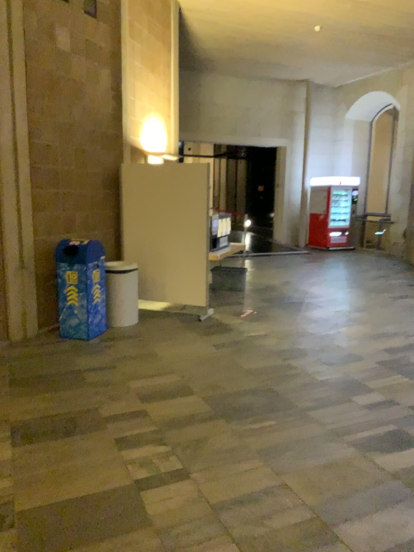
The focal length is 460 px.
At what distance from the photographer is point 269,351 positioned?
4.56 meters

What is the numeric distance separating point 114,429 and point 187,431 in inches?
19.1

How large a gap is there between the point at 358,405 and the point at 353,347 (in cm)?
126

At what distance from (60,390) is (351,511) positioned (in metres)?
2.31

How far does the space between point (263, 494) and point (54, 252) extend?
3.51 m

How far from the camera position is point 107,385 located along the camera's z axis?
373cm

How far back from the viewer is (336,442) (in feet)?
9.60

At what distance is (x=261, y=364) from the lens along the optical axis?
167 inches

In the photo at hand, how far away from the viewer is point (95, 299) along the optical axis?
4887 millimetres

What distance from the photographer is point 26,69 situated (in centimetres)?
456

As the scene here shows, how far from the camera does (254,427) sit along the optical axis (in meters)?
3.11

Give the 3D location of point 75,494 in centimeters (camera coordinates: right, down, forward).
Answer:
(-68, 116, 239)

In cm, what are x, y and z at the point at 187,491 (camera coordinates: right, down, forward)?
(-10, 117, 243)

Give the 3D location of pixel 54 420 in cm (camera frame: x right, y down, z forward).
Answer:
(-103, 102, 313)

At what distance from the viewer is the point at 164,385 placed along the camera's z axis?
3.74 m

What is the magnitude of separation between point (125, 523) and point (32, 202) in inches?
140

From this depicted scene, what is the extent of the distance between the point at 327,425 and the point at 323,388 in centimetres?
62

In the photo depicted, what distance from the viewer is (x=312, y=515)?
2.24 meters
